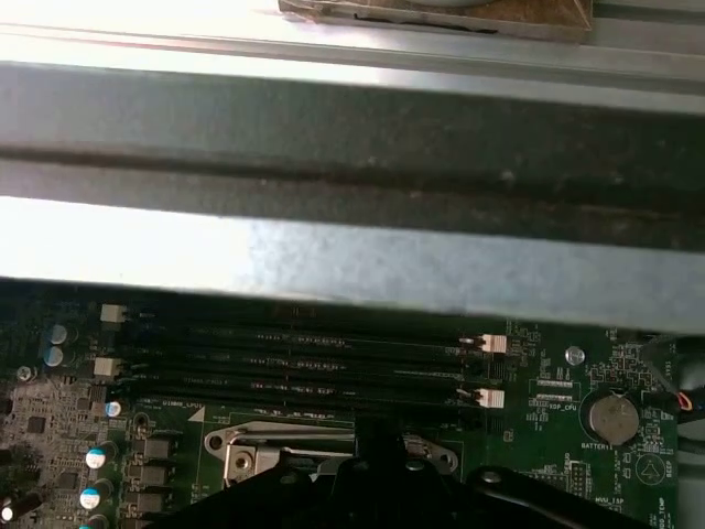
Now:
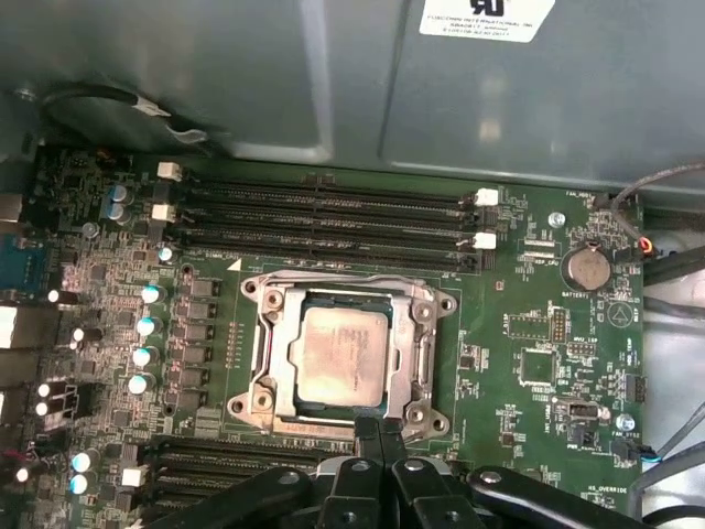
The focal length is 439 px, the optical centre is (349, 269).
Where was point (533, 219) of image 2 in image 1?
[547, 355]
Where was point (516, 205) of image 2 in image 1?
[527, 338]
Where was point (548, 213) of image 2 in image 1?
[564, 347]
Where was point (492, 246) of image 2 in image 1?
[500, 405]
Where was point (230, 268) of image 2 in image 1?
[192, 418]
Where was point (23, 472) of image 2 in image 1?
out of view
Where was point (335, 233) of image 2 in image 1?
[313, 380]
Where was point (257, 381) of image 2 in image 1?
out of view
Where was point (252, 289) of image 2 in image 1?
[218, 445]
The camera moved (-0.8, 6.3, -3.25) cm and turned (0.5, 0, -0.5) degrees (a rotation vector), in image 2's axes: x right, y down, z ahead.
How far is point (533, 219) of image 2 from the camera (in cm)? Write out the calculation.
Match in image 1: (547, 355)
Lens distortion: small
With the camera's turn undone = (547, 355) rotated by (-0.5, 0, 0.5) degrees = (547, 361)
Shift in y = 361 - 219 = 142 px
Pixels from centre = 361 - 269 = 92 px
Depth = (focal length · move down - pixels from centre · move ahead) / shift = (439 · 6.3 - 92 · (-3.25)) / 142 = (2765.7 - (-299)) / 142 = 3064.7 / 142 = 21.6 cm
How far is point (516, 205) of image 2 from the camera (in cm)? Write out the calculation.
Match in image 1: (527, 338)
Lens distortion: small
With the camera's turn undone = (527, 338) rotated by (-0.5, 0, 0.5) degrees = (527, 343)
Shift in y = 343 - 205 = 138 px
Pixels from centre = 343 - 269 = 74 px
Depth = (focal length · move down - pixels from centre · move ahead) / shift = (439 · 6.3 - 74 · (-3.25)) / 138 = (2765.7 - (-240.5)) / 138 = 3006.2 / 138 = 21.8 cm
